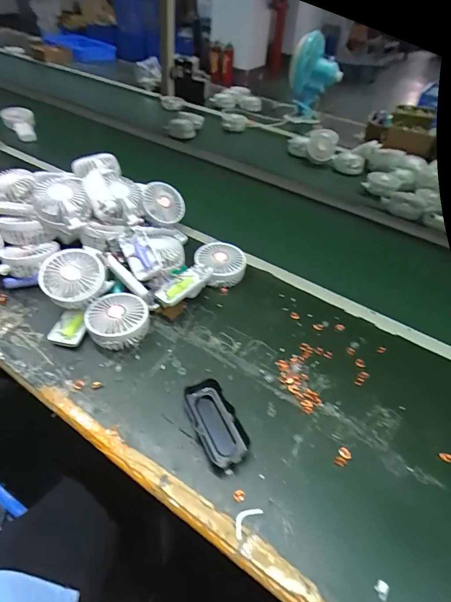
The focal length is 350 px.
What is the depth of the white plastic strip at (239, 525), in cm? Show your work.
Endpoints: (261, 509), (237, 539)
Real span: about 4.2 cm
Apparent span = sqrt((261 - 237)^2 + (539 - 509)^2) = 38 px
Depth = focal length * real span / apparent span = 350 * 4.2 / 38 = 38.7 cm
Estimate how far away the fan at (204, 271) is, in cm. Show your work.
Endpoints: (154, 293), (246, 262)
Real span: about 16.6 cm
Apparent span = sqrt((246 - 154)^2 + (293 - 262)^2) = 97 px
Depth = focal length * real span / apparent span = 350 * 16.6 / 97 = 59.9 cm
